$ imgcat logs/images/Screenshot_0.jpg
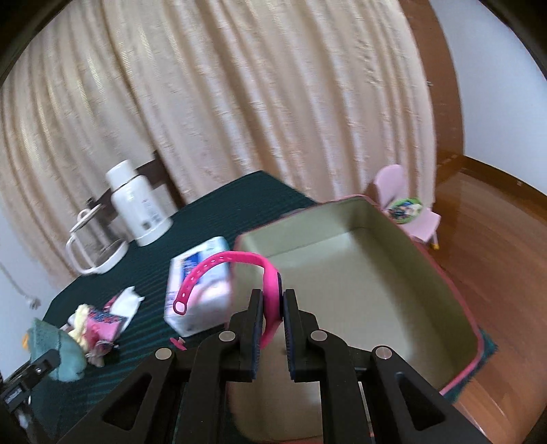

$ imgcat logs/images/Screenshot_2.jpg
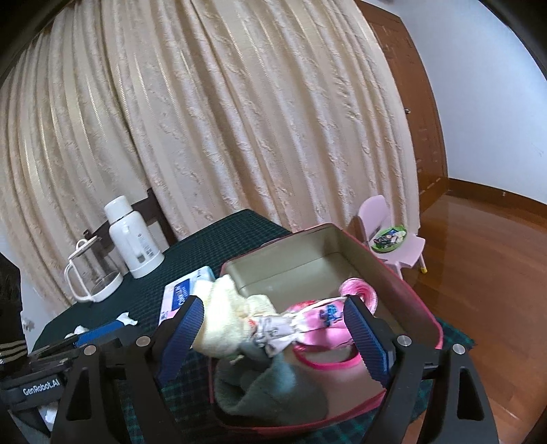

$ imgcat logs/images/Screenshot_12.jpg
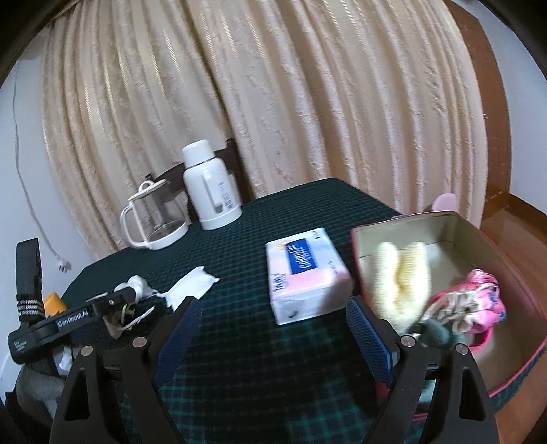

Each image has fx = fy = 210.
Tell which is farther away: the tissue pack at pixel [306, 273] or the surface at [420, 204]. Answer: the surface at [420, 204]
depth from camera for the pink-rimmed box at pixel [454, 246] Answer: approx. 241 mm
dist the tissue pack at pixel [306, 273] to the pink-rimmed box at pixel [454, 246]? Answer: approx. 247 mm
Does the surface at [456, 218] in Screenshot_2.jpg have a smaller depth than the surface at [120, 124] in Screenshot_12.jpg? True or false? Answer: false
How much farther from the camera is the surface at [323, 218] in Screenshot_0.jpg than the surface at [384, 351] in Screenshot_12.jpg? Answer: 222 mm
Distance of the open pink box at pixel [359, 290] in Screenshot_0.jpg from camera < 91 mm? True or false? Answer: false
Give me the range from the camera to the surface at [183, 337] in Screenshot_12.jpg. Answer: approx. 85 mm
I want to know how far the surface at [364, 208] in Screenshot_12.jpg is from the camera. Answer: approx. 437 mm
